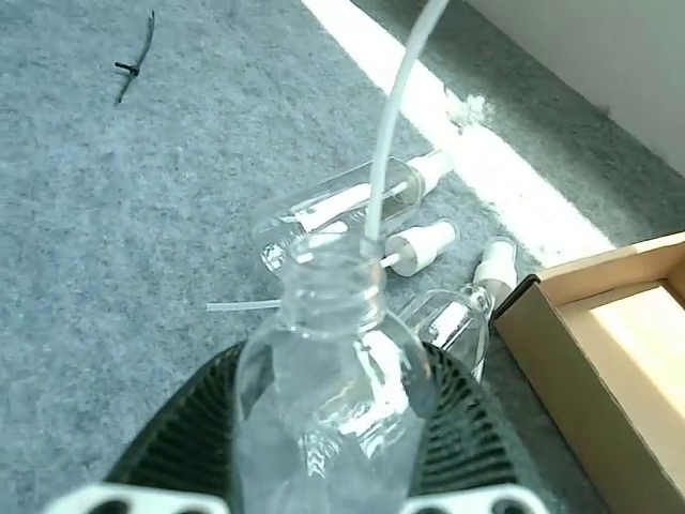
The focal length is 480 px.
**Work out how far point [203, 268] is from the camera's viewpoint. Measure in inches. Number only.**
9.0

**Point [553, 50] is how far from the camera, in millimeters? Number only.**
474

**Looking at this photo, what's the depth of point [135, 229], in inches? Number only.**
9.1

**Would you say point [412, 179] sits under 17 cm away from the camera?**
Nope

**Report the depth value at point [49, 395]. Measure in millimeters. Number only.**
177

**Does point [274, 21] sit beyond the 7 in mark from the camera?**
Yep

